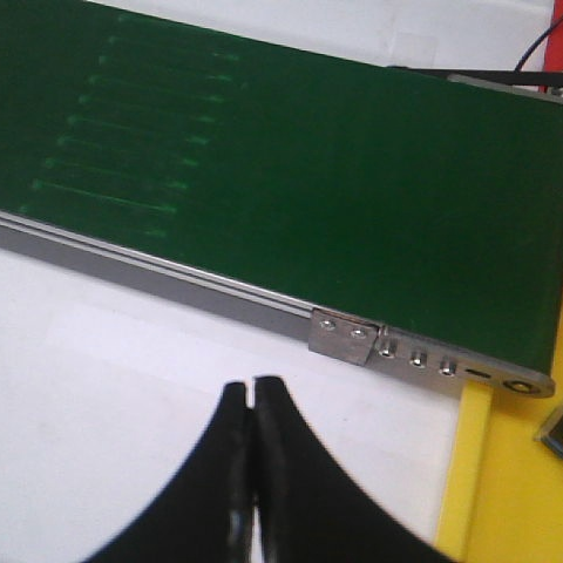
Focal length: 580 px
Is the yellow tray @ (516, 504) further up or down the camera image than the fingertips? down
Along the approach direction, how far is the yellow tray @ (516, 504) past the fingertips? about 14.4 centimetres
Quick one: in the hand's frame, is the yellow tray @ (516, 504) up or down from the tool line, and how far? 15.1 centimetres down
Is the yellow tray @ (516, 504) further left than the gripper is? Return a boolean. false
